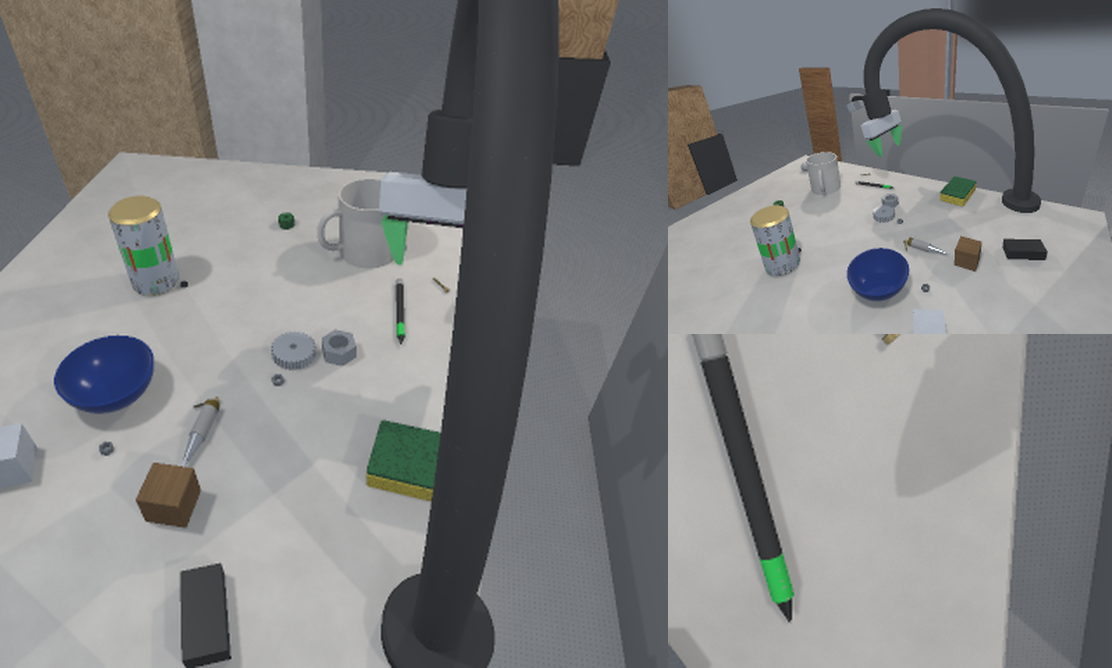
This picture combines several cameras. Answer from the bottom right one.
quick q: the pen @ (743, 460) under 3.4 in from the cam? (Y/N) N
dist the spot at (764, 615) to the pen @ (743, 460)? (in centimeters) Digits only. 7.5
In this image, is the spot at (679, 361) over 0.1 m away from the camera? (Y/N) Y
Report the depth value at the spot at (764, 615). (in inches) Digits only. 9.4
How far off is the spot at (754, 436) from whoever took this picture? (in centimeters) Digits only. 21.2
